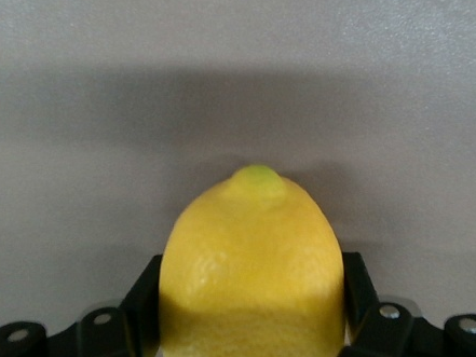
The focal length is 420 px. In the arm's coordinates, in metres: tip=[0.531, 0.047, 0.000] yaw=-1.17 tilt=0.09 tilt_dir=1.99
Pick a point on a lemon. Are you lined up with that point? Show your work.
Lemon: pixel (252, 274)
Where the gripper would land: (256, 271)
Error right in the image: about 0.005 m
Error up in the image: about 0.020 m
Image right, in the arm's axes = (cos(yaw), sin(yaw)) = (cos(-1.17), sin(-1.17)) = (0.390, -0.921)
Image up, in the arm's axes = (-sin(yaw), cos(yaw)) = (0.921, 0.390)
Move = error right * image right + error up * image up = 0.005 * (0.390, -0.921) + 0.020 * (0.921, 0.390) = (0.020, 0.003) m
Target = tip + move = (0.531, 0.047) + (0.020, 0.003) = (0.551, 0.050) m
Length of the move = sqrt(0.020^2 + 0.003^2) = 0.02022 m
Lined up (within 0.02 m)? 0.02022 >= 0.02, so no
